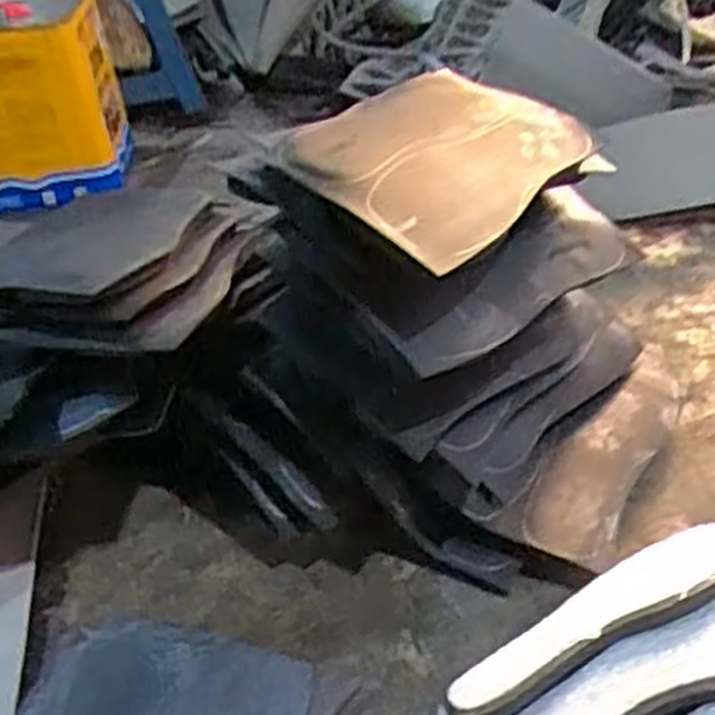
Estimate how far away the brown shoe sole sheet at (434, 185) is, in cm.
70.8
